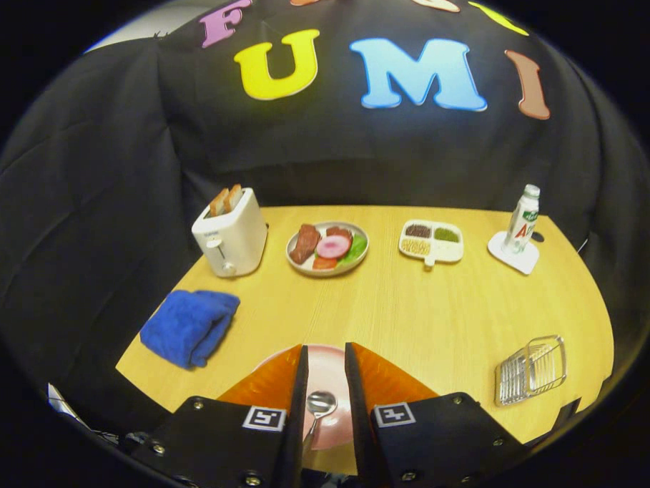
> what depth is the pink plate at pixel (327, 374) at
30 cm
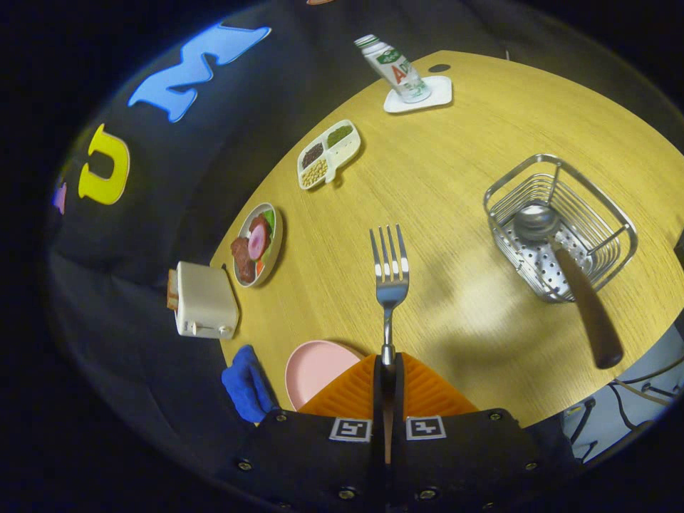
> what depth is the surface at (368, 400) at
9 cm
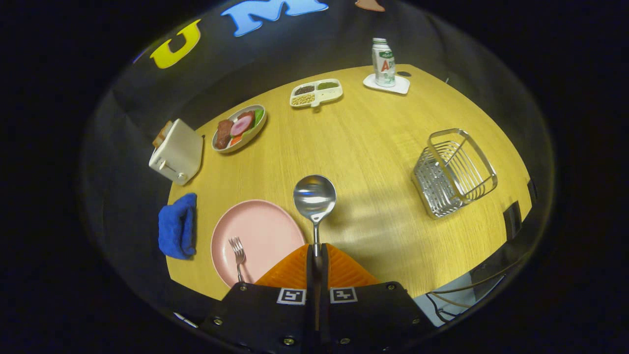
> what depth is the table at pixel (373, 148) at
29 cm
